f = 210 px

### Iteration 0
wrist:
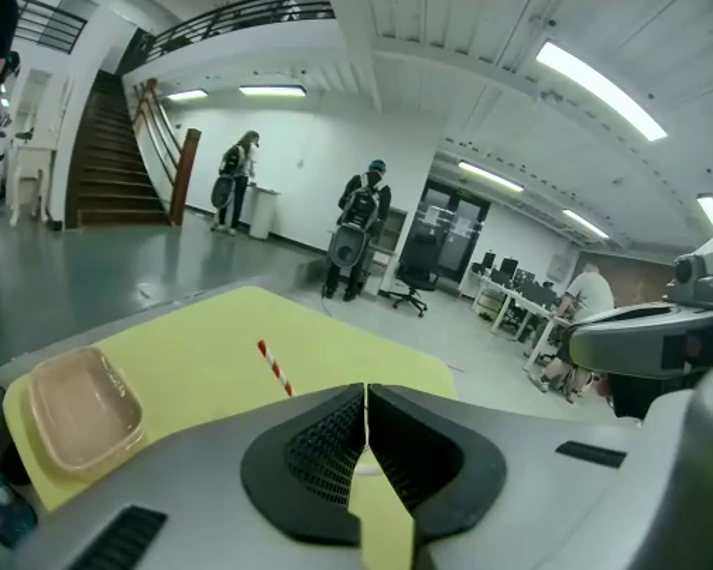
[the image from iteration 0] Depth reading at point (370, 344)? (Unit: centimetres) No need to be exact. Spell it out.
fifty-four centimetres

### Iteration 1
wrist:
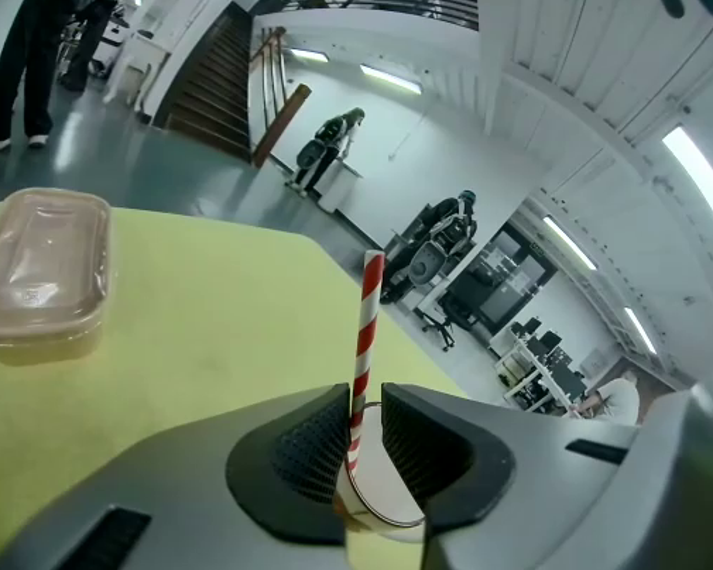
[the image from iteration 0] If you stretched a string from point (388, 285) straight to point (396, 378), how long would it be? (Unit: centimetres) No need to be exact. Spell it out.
two hundred seventy-six centimetres
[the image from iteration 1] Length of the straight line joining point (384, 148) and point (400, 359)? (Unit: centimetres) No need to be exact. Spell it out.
three hundred fifty-five centimetres
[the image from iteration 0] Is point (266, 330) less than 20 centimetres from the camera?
no
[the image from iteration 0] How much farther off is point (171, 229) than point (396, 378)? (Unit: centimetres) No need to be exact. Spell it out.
one hundred seventy-two centimetres
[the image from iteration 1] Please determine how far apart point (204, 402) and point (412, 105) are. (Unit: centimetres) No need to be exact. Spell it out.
four hundred thirteen centimetres
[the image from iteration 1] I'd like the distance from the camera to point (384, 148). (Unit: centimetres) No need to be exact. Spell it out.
three hundred four centimetres
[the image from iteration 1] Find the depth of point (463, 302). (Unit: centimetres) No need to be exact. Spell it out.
two hundred ninety centimetres
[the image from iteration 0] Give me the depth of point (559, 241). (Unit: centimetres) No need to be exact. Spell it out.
four hundred one centimetres
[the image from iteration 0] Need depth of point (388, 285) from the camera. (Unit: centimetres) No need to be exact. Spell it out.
three hundred seventeen centimetres
